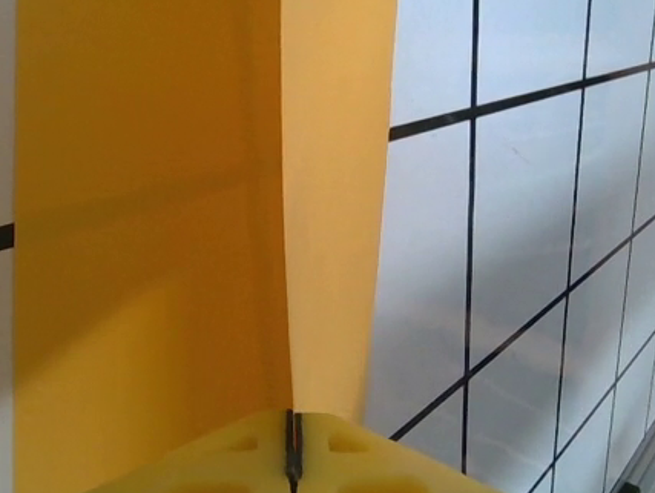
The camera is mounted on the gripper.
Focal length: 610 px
Relative to the camera, the spot at (x=421, y=289) sits at a depth of 200 mm.
From where the picture was taken, the spot at (x=141, y=74) is about 108 mm away.
Along the camera's viewing axis, the spot at (x=485, y=386) is 253 mm out.
